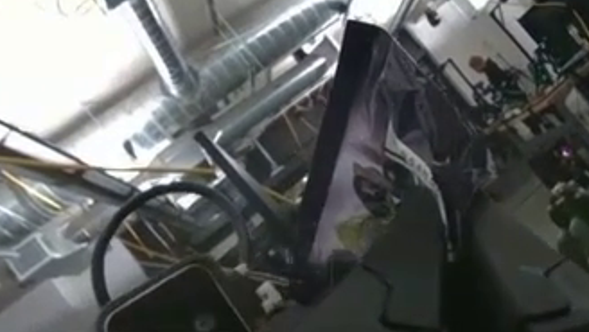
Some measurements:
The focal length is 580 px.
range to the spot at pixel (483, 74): 192.0 inches
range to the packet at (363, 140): 4.7 inches
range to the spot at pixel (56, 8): 121.4 inches
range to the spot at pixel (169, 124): 181.4 inches
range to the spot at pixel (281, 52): 190.0 inches
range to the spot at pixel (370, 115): 4.6 inches
